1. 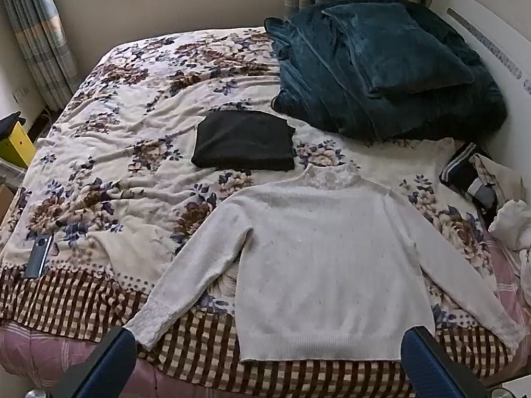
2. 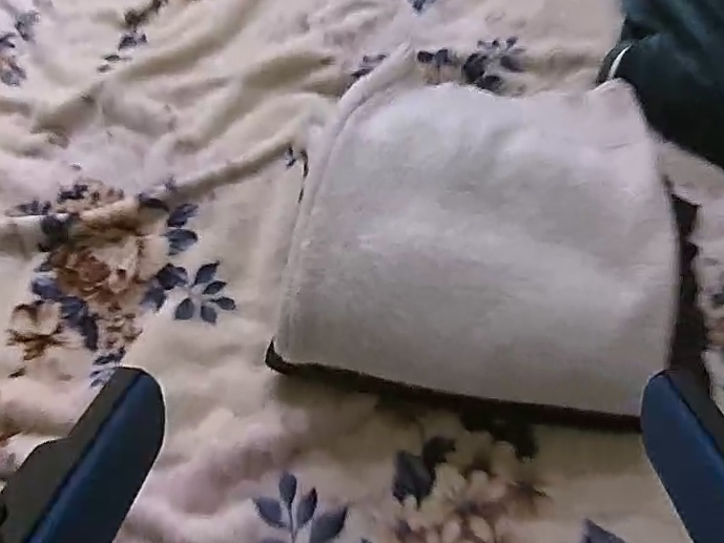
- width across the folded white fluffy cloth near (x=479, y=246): 10 inches
